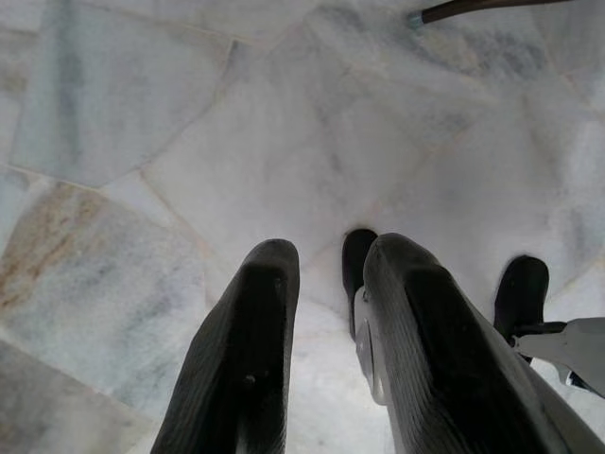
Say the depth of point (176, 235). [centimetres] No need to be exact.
67 centimetres.
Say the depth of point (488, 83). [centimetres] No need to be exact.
65 centimetres.
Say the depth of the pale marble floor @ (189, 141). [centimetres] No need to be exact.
67 centimetres.
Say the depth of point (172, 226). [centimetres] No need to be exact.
67 centimetres.
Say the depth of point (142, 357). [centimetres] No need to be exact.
68 centimetres.
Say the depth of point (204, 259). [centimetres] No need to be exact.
67 centimetres.
